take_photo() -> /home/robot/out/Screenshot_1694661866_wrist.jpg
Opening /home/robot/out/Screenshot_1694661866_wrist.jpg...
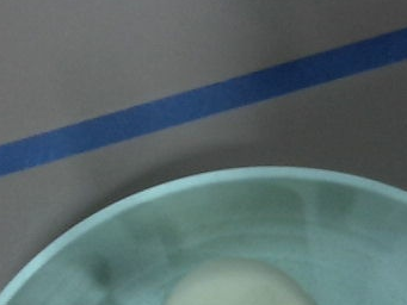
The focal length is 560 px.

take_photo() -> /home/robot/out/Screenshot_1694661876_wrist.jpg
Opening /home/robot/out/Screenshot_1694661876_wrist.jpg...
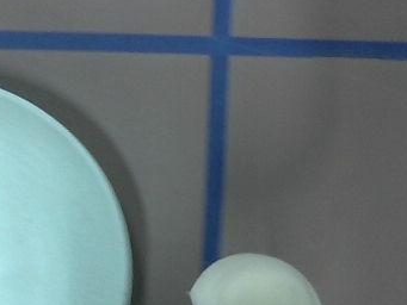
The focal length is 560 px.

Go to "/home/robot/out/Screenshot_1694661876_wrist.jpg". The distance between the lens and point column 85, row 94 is 29.6cm.
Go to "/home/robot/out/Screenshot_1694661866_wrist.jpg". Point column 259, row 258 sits 19.0cm from the camera.
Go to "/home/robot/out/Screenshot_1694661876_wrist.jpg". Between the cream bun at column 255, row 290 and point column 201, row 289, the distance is 2.0cm.
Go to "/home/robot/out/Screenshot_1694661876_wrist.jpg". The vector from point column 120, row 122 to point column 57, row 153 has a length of 3.6cm.
